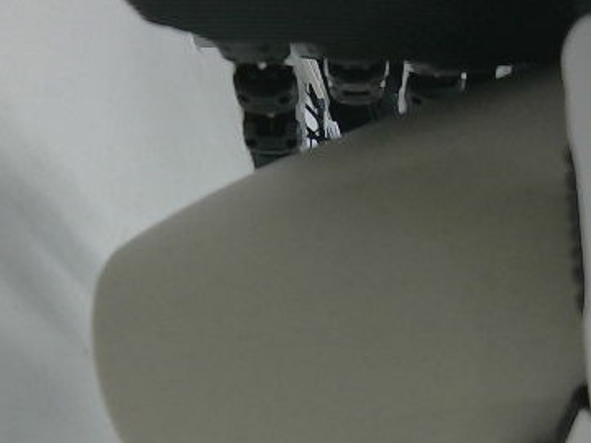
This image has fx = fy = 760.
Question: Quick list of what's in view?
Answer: black mechanical fingers, large beige-grey smooth object, pale whitish background

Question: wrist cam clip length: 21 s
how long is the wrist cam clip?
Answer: 21 s

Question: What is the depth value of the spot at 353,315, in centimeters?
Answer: 10.5

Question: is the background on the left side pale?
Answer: yes, it's whitish grey

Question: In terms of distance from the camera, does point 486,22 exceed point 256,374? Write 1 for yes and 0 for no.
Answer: 0

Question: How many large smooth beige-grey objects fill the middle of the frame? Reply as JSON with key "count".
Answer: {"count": 1}

